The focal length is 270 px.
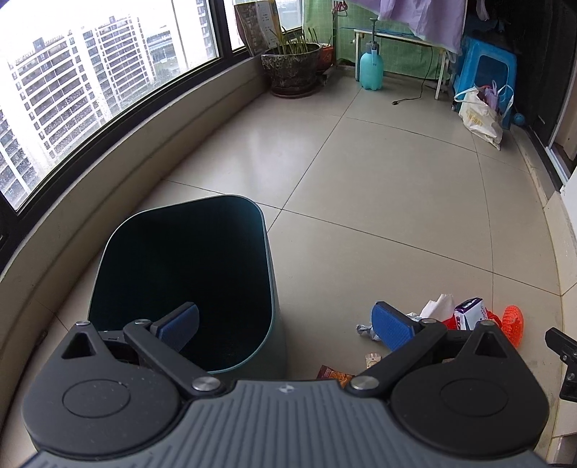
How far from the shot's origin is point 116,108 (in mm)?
693

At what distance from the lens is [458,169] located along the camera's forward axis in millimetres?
782

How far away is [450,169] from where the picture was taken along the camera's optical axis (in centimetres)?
78.4

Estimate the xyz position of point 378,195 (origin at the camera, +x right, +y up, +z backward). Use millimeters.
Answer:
(266, 107, -722)

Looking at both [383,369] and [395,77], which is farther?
[395,77]

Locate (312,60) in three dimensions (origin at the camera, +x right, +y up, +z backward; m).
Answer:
(0.143, 0.846, -1.118)

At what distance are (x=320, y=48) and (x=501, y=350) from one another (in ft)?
4.73

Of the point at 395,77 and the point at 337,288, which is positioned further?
the point at 395,77

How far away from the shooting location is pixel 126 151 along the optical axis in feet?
2.31

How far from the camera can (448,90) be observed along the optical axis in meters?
1.13

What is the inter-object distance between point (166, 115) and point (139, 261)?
65.7 centimetres

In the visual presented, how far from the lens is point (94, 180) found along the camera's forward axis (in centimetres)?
62.6

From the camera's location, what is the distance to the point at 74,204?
0.58 meters

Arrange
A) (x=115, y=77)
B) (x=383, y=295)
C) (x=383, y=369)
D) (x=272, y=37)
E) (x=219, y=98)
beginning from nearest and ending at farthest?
(x=383, y=369) < (x=383, y=295) < (x=115, y=77) < (x=219, y=98) < (x=272, y=37)

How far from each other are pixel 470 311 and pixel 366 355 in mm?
208

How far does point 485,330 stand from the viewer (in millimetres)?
70

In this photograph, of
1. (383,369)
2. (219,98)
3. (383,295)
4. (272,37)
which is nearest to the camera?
(383,369)

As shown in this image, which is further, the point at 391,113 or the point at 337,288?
the point at 391,113

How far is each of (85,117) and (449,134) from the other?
135.3 cm

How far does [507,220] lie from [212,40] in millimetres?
1333

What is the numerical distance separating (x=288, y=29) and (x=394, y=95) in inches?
34.36

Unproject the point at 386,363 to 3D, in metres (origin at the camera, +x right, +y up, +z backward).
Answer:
(0.029, -0.037, -0.066)

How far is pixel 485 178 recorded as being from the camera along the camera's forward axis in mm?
745
